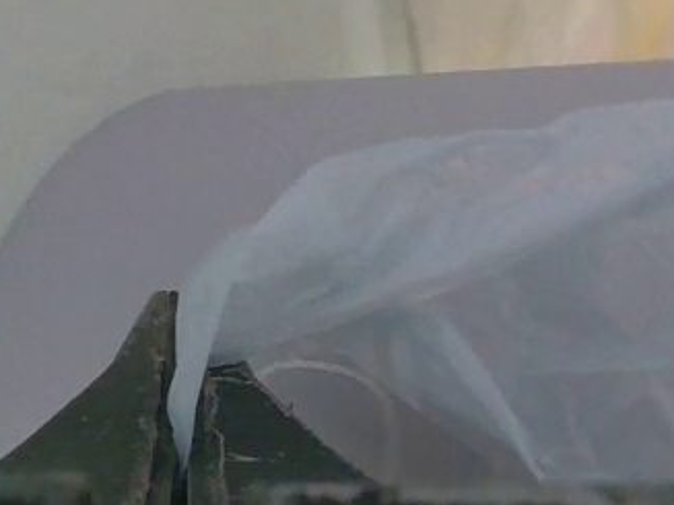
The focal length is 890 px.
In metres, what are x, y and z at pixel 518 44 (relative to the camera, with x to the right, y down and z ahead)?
(0.087, -0.103, 0.451)

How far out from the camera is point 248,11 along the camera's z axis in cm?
29.1

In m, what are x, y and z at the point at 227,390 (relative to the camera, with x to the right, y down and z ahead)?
(-0.013, 0.016, 0.101)

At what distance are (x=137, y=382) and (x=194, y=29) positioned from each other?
18.7cm

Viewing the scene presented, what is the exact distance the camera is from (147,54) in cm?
25.2

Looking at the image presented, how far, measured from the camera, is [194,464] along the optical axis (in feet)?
0.275

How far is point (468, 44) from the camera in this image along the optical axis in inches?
16.54

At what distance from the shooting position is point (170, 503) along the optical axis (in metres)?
0.069

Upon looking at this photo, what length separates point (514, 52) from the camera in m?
0.450

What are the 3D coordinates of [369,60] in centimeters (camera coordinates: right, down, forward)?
(1.2, -7.9, 36.9)

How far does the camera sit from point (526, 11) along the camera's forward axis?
448mm

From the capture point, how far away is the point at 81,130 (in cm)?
23.4

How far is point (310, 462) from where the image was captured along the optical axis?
84mm
